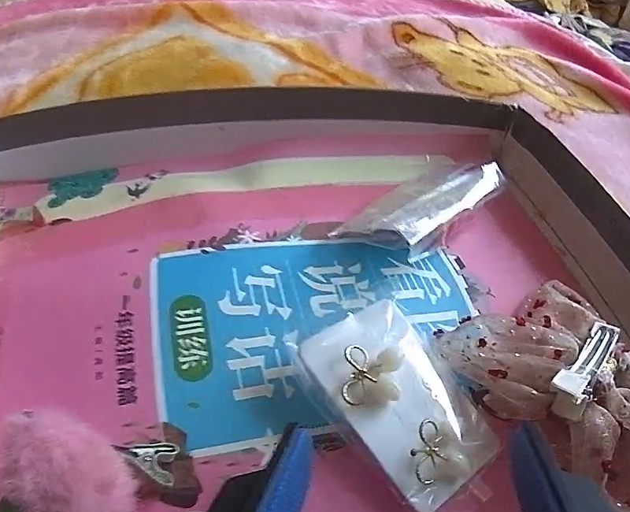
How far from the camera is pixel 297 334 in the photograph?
16.6cm

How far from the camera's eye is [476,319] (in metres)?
0.16

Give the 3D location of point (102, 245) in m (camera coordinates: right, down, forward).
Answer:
(-0.089, -0.007, 0.190)

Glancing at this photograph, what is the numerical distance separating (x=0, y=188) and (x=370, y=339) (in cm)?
20.1

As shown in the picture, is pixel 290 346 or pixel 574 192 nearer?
pixel 290 346

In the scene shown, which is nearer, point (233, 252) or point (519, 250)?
point (233, 252)

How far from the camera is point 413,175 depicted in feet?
0.82

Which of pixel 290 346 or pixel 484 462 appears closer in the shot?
pixel 484 462

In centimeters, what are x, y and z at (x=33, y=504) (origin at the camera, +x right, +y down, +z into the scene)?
(-6.9, 5.3, 8.9)

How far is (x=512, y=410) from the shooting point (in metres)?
0.14

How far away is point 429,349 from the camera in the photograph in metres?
0.16

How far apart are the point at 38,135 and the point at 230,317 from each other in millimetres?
142

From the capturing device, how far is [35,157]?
21.2cm

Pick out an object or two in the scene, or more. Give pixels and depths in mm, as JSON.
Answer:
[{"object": "pink book", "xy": [79, 321], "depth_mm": 162}, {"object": "fluffy pink clip", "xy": [64, 487], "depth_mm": 93}, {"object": "earring card", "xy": [402, 412], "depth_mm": 135}]

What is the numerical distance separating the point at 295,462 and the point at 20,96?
32.3 cm

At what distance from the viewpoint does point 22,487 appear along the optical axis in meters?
0.09

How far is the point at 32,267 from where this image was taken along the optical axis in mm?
178

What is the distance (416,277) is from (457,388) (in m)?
0.06
